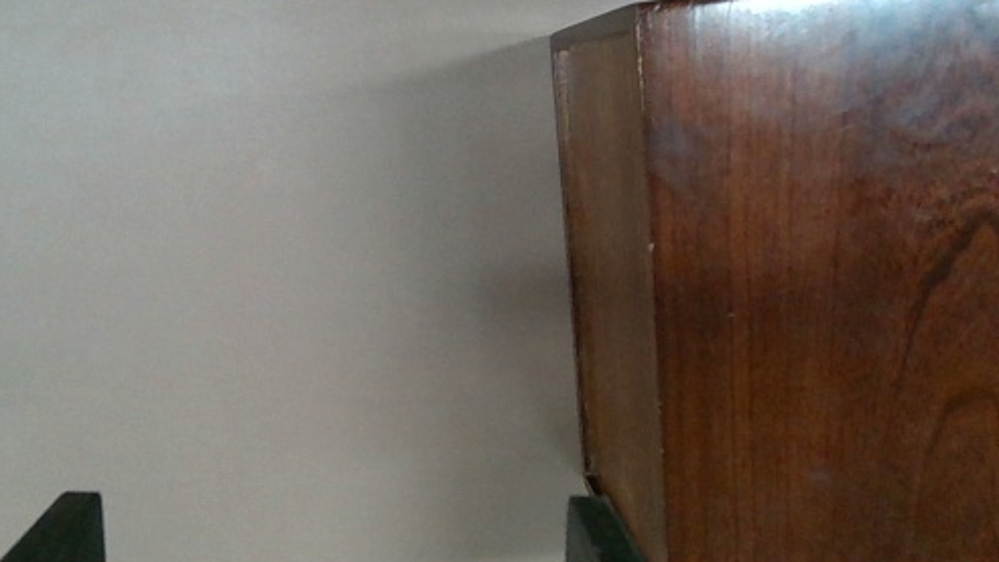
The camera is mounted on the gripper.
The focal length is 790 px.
claw alignment to the block	Right: 202 mm, up: 81 mm
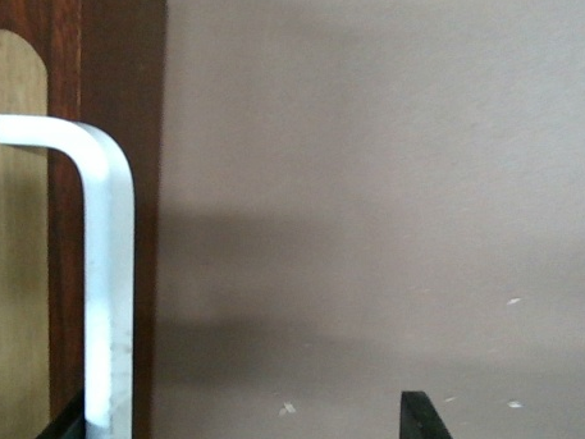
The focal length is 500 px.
claw alignment to the white handle	Left: 38 mm, up: 84 mm
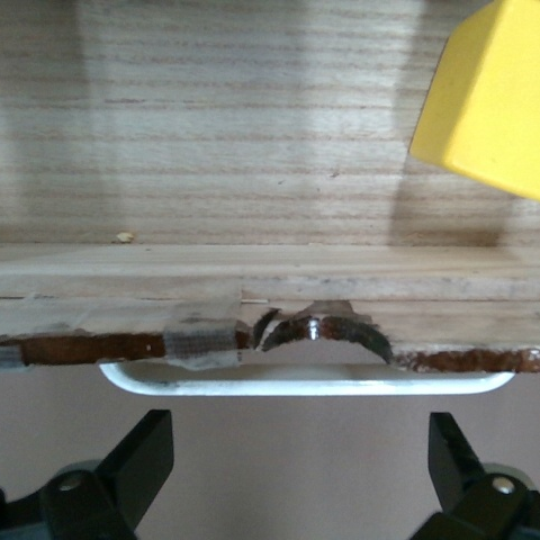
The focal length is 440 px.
claw alignment to the block	Right: 70 mm, up: 118 mm
